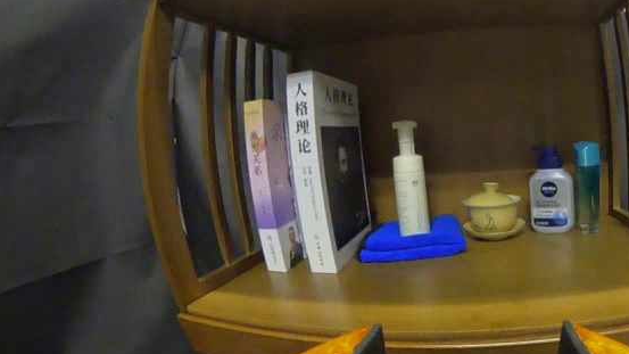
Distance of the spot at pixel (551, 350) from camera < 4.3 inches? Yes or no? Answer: No.
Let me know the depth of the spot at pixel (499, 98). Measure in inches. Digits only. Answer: 20.2
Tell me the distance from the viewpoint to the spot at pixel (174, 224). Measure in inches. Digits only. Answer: 15.2
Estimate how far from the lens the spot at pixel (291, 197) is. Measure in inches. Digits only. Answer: 19.2
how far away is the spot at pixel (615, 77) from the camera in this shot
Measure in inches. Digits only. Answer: 15.9
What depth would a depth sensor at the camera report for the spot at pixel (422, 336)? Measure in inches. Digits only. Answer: 10.1
